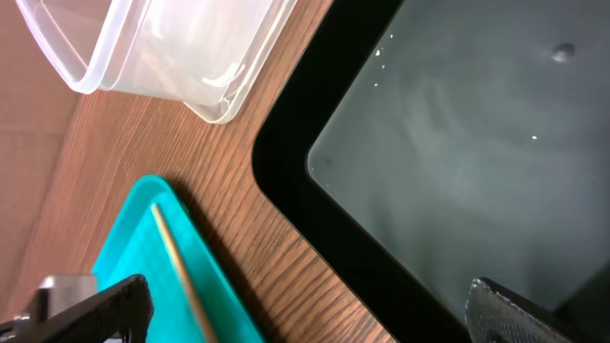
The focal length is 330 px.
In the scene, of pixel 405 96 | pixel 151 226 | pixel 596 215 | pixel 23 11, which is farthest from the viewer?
pixel 151 226

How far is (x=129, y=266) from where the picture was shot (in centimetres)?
34.1

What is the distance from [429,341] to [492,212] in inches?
2.62

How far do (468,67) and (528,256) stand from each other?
0.309 ft

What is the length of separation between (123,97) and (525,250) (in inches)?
15.60

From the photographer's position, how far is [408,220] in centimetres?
17.9

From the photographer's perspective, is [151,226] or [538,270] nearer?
[538,270]

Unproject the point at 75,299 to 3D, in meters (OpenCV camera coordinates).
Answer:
(-0.130, 0.073, 0.187)

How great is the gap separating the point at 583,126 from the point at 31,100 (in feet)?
1.793

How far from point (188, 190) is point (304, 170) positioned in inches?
5.11

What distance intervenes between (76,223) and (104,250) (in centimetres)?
12.4

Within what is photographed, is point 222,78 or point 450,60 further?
point 222,78

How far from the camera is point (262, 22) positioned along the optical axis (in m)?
0.240

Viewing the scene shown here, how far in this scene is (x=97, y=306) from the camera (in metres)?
0.073

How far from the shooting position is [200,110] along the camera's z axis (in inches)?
10.53

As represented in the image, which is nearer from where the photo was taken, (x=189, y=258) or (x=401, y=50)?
(x=401, y=50)

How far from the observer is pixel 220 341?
0.255m

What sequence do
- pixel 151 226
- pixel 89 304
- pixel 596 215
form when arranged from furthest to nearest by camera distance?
pixel 151 226, pixel 596 215, pixel 89 304

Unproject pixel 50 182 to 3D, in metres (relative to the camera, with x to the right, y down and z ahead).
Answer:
(-0.378, 0.017, 0.492)

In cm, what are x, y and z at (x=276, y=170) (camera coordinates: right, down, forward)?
(-1.7, -0.1, 19.7)

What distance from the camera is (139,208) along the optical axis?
0.324 metres

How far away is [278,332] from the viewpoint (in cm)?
22.7

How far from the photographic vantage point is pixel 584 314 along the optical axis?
13.4cm
